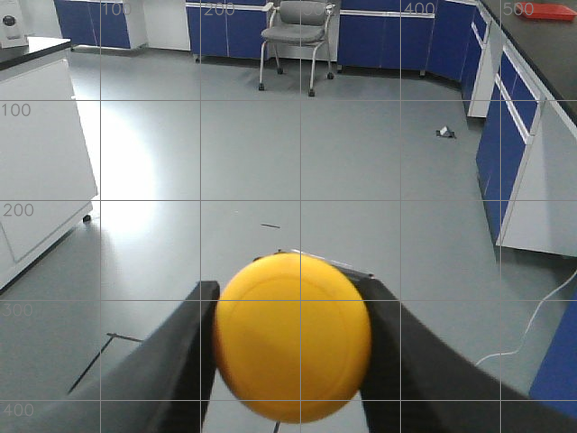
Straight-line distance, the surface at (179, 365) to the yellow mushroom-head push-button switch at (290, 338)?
roughly 0.03 meters
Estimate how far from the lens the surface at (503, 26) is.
roughly 2.19 meters
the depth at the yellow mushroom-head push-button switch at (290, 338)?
roughly 0.10 meters
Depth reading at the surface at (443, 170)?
roughly 2.52 meters
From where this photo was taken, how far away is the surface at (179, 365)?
roughly 0.08 meters
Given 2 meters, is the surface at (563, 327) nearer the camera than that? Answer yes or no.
yes
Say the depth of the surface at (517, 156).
roughly 1.68 meters
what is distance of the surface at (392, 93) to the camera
roughly 3.71 meters
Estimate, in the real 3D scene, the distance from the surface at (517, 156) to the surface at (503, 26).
roughly 0.87 meters
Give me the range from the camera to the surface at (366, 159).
roughly 2.65 meters
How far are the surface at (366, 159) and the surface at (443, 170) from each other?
roughly 0.43 meters
